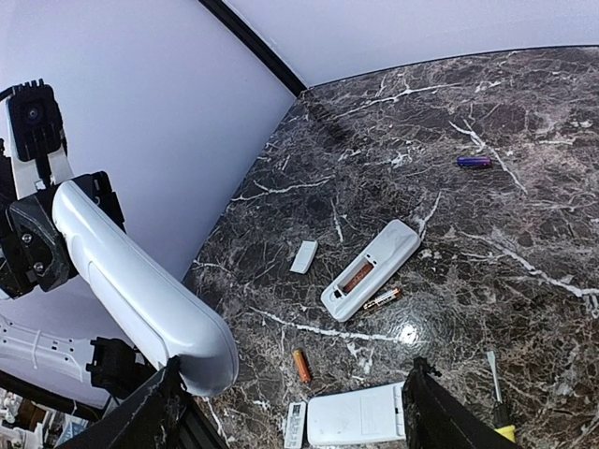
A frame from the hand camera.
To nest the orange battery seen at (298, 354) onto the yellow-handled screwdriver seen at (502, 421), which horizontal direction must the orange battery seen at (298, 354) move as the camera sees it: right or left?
right
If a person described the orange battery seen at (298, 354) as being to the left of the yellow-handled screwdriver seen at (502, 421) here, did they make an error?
no
